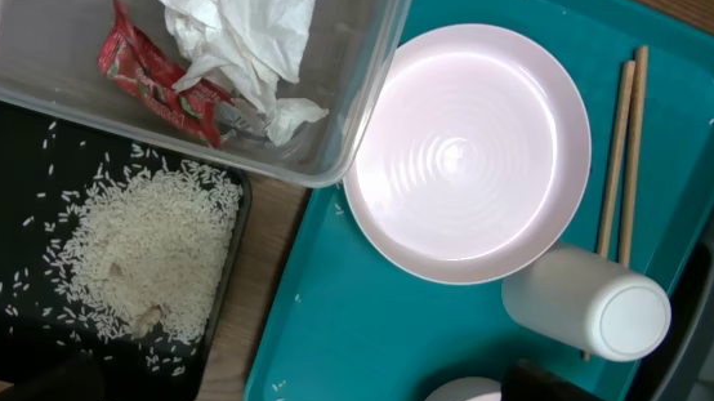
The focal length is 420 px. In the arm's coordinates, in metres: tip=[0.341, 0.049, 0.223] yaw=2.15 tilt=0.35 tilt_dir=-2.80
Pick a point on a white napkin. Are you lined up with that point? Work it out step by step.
White napkin: at (241, 32)
Going straight down, the gripper lands at: (277, 238)
Error right in the picture ≈ -0.023 m
Error up in the picture ≈ 0.132 m
Picture right, in the arm's axes = (cos(yaw), sin(yaw)) = (cos(2.15), sin(2.15)) = (-0.547, 0.837)
Picture up, in the arm's axes = (-sin(yaw), cos(yaw)) = (-0.837, -0.547)
Move = error right × picture right + error up × picture up = -0.023 × (-0.547, 0.837) + 0.132 × (-0.837, -0.547) = (-0.098, -0.091) m
Target = tip + move = (0.341, 0.049) + (-0.098, -0.091) = (0.243, -0.042) m
Length of the move = √((-0.098)² + (-0.091)²) = 0.134 m
Lined up (within 0.02 m)? 0.134 ≥ 0.02, so no
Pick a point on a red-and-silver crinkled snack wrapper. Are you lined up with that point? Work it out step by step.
Red-and-silver crinkled snack wrapper: at (135, 65)
Going straight down, the gripper lands at: (277, 238)
Error right in the picture ≈ -0.086 m
Error up in the picture ≈ 0.112 m
Picture right, in the arm's axes = (cos(yaw), sin(yaw)) = (cos(2.15), sin(2.15)) = (-0.547, 0.837)
Picture up, in the arm's axes = (-sin(yaw), cos(yaw)) = (-0.837, -0.547)
Move = error right × picture right + error up × picture up = -0.086 × (-0.547, 0.837) + 0.112 × (-0.837, -0.547) = (-0.047, -0.133) m
Target = tip + move = (0.341, 0.049) + (-0.047, -0.133) = (0.294, -0.084) m
Length of the move = √((-0.047)² + (-0.133)²) = 0.141 m
Lined up (within 0.02 m)? 0.141 ≥ 0.02, so no
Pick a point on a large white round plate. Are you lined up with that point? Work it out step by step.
Large white round plate: at (467, 176)
Going straight down, the gripper lands at: (277, 238)
Error right in the picture ≈ 0.145 m
Error up in the picture ≈ 0.050 m
Picture right, in the arm's axes = (cos(yaw), sin(yaw)) = (cos(2.15), sin(2.15)) = (-0.547, 0.837)
Picture up, in the arm's axes = (-sin(yaw), cos(yaw)) = (-0.837, -0.547)
Move = error right × picture right + error up × picture up = 0.145 × (-0.547, 0.837) + 0.050 × (-0.837, -0.547) = (-0.121, 0.094) m
Target = tip + move = (0.341, 0.049) + (-0.121, 0.094) = (0.220, 0.143) m
Length of the move = √((-0.121)² + 0.094²) = 0.153 m
Lined up (within 0.02 m)? 0.153 ≥ 0.02, so no
